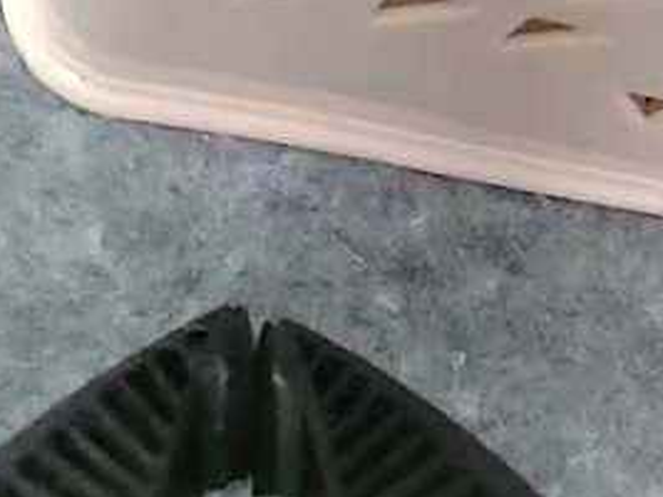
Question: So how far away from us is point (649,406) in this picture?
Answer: Close to 17.0 cm.

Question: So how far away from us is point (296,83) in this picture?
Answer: Close to 14.6 cm.

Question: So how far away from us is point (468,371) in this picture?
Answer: Close to 16.4 cm.

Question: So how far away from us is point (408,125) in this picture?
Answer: Close to 15.8 cm.

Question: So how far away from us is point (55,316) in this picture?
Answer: Close to 15.1 cm.

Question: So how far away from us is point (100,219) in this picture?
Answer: Close to 15.4 cm.

